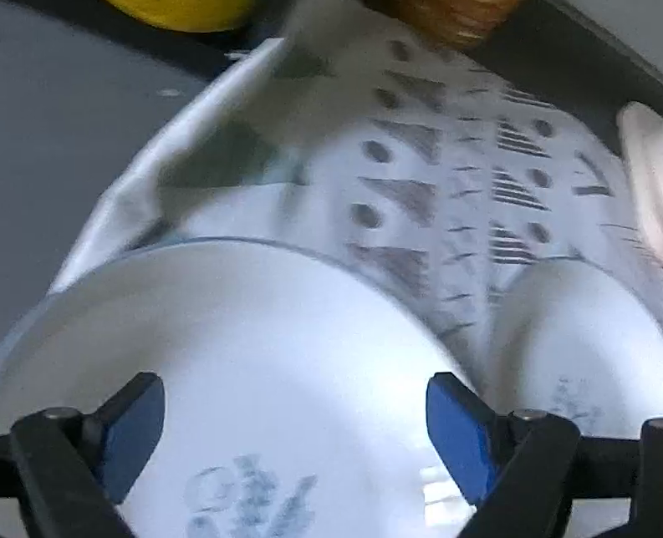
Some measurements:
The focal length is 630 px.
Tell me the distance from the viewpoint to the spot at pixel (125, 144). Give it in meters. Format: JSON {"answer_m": 0.29}
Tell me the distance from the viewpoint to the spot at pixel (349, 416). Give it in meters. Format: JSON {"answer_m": 0.27}
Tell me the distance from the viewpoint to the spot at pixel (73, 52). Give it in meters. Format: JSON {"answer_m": 0.30}
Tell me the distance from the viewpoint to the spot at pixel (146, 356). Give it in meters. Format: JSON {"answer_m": 0.24}
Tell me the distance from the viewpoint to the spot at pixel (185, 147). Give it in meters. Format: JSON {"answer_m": 0.27}
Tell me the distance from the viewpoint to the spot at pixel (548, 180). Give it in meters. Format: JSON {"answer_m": 0.42}
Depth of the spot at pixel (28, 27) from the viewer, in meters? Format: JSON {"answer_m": 0.29}
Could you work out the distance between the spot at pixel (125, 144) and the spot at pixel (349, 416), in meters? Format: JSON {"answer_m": 0.17}
